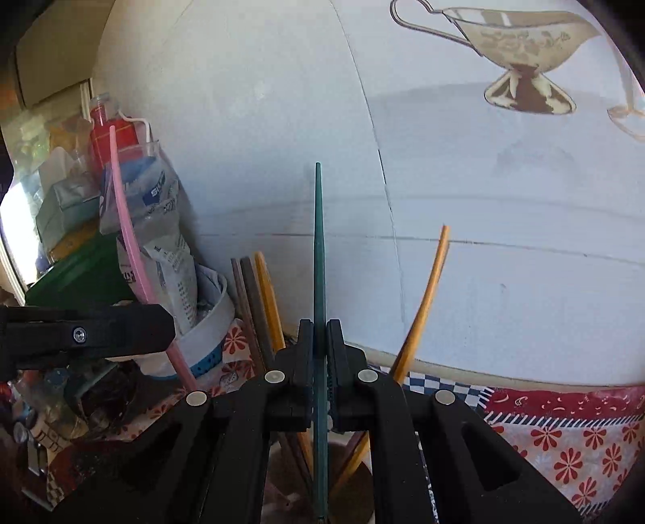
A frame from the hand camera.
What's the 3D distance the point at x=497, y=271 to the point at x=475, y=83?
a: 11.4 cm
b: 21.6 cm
a
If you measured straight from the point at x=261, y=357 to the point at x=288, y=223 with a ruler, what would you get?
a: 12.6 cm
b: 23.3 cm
a
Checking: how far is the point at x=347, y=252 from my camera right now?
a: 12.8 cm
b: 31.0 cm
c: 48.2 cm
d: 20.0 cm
d
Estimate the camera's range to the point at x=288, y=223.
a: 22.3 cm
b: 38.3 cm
a
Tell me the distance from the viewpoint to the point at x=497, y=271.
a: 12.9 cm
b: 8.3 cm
a
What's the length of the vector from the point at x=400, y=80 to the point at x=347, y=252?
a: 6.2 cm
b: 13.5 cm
b
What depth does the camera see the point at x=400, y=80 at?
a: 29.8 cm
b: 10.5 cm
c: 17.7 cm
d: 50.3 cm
b
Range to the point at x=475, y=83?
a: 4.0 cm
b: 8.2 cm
b
